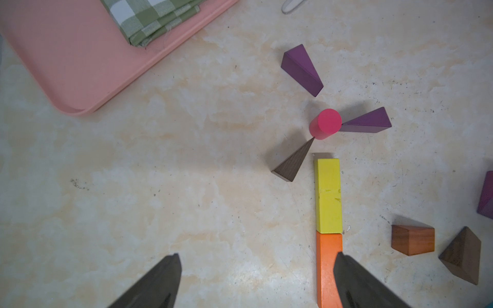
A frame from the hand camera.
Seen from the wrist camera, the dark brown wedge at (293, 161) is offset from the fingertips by 0.050 m right.
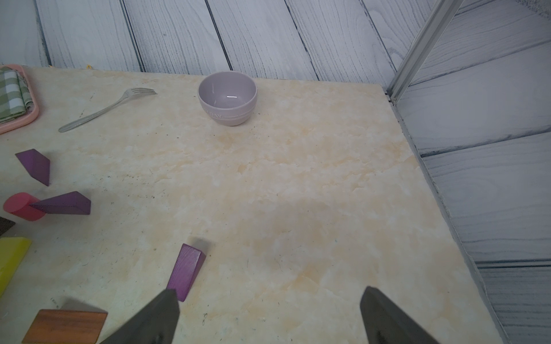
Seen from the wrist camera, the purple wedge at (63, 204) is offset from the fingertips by 0.300 m left.
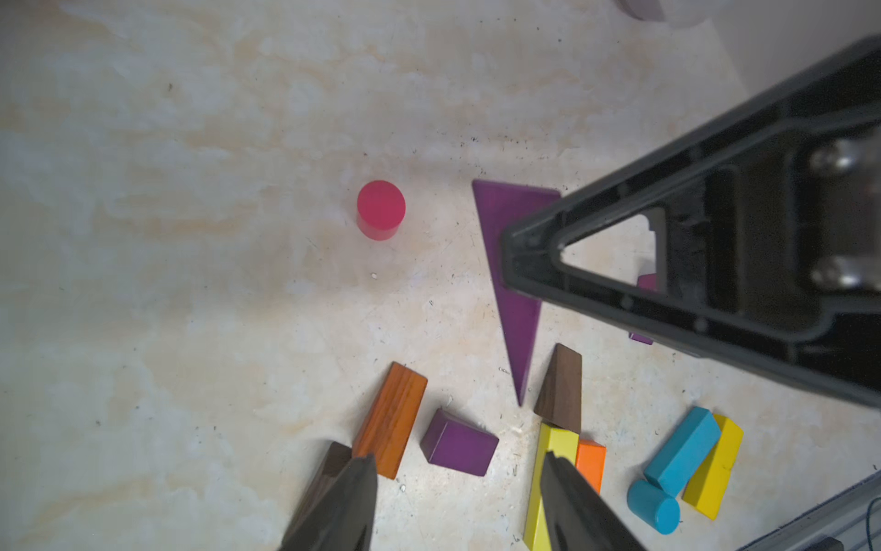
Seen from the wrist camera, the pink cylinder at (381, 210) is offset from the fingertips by 0.044 m left.
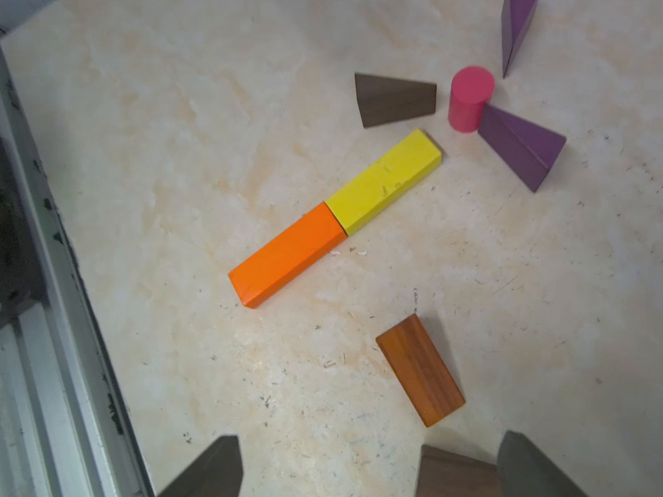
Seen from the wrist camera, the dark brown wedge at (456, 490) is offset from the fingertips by 0.045 m right.
